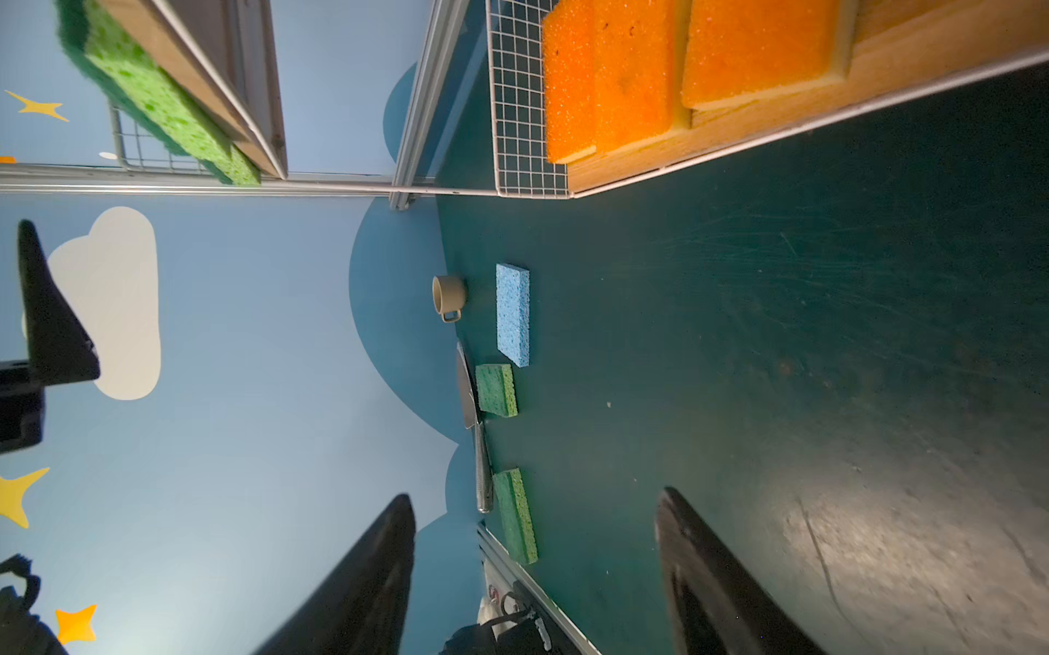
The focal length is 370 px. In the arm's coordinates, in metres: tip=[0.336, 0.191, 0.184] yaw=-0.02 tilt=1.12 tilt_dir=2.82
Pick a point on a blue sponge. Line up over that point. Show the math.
Blue sponge: at (511, 278)
Spot straight below the gripper: (861, 391)
Offset right in the picture ≈ -0.358 m
Offset up in the picture ≈ 0.014 m
Picture right, in the arm's axes = (cos(yaw), sin(yaw)) = (cos(-0.02), sin(-0.02)) = (1.000, -0.020)
Picture up, in the arm's axes = (-sin(yaw), cos(yaw)) = (0.020, 1.000)
Move = offset right × picture right + offset up × picture up = -0.358 × (1.000, -0.020) + 0.014 × (0.020, 1.000) = (-0.358, 0.021) m
Goal = tip + move = (0.336, 0.191) + (-0.358, 0.021) = (-0.022, 0.212) m
Length of the move = √((-0.358)² + 0.021²) = 0.359 m
Already lined up (within 0.02 m)? 0.359 ≥ 0.02, so no
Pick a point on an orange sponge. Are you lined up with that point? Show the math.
Orange sponge: at (766, 48)
Spot straight below the gripper: (861, 391)
Offset right in the picture ≈ -0.042 m
Offset up in the picture ≈ 0.145 m
Picture right, in the arm's axes = (cos(yaw), sin(yaw)) = (cos(-0.02), sin(-0.02)) = (1.000, -0.020)
Picture up, in the arm's axes = (-sin(yaw), cos(yaw)) = (0.020, 1.000)
Move = offset right × picture right + offset up × picture up = -0.042 × (1.000, -0.020) + 0.145 × (0.020, 1.000) = (-0.039, 0.146) m
Goal = tip + move = (0.336, 0.191) + (-0.039, 0.146) = (0.297, 0.337) m
Length of the move = √((-0.039)² + 0.146²) = 0.151 m
Lined up (within 0.02 m)? 0.151 ≥ 0.02, so no
